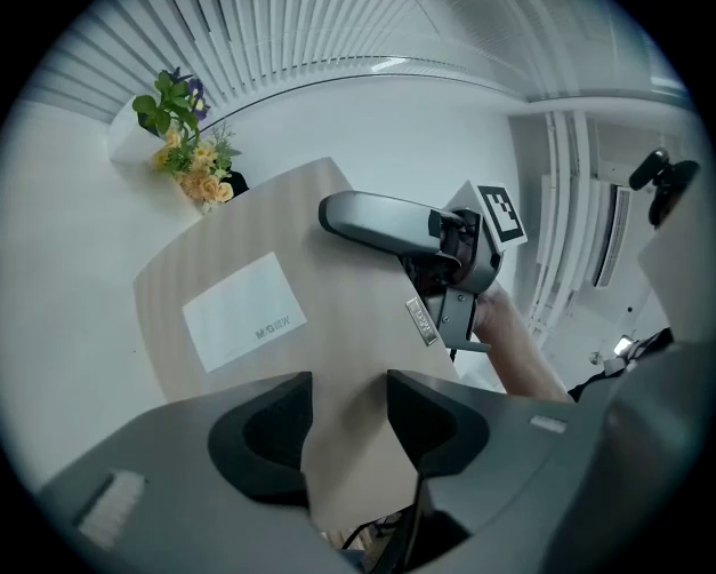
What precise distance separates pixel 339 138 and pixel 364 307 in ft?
2.498

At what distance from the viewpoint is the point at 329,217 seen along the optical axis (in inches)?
3.75

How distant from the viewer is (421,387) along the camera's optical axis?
73mm

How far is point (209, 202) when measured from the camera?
260 mm

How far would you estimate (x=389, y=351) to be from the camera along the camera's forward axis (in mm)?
109

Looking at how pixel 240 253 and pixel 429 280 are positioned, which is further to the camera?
pixel 429 280

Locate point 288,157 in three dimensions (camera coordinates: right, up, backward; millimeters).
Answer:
(-264, 495, -538)

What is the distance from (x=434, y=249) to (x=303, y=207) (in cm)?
10.1

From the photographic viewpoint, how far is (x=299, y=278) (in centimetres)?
11.5

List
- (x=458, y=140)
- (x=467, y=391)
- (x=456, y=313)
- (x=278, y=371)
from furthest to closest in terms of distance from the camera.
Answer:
(x=458, y=140) → (x=456, y=313) → (x=278, y=371) → (x=467, y=391)

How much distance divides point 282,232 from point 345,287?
63 mm

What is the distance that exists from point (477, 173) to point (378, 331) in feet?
4.174

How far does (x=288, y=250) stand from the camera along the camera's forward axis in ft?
0.387

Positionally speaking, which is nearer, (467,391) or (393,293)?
(467,391)

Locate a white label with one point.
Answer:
(243, 311)

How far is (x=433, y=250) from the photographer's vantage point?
4.15 inches

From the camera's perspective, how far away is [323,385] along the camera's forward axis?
4.05 inches

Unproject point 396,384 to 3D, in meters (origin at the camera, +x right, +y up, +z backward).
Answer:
(0.021, -0.054, -0.087)
